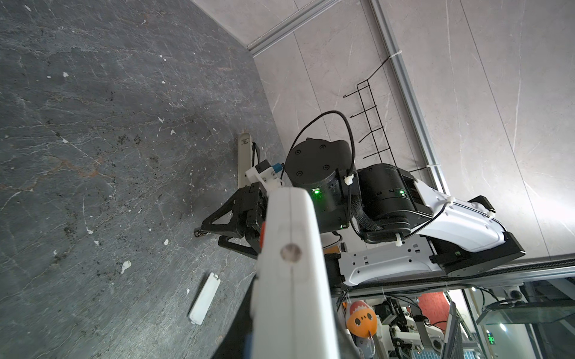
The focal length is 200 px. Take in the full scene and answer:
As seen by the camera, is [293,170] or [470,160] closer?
[293,170]

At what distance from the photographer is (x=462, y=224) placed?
275mm

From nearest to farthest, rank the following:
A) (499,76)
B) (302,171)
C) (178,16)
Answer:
(302,171) → (178,16) → (499,76)

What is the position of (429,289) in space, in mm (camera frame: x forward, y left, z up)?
(706, -499, -392)

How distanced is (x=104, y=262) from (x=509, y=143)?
978 millimetres

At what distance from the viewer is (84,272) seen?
0.197 meters

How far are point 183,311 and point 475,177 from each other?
2.816ft

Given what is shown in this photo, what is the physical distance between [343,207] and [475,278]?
0.749 meters

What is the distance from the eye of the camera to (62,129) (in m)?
0.213

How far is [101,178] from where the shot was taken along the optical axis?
0.231 meters

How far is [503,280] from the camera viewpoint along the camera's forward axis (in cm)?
63.0

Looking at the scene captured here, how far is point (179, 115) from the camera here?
367 mm

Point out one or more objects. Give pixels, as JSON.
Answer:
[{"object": "remote", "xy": [292, 280]}]

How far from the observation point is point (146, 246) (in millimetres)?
253

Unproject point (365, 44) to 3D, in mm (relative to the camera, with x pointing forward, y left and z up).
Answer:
(724, -282, 423)

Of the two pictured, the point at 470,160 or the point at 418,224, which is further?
the point at 470,160

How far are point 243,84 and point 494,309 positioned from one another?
3.173ft

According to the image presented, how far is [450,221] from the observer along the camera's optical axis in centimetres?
26.5
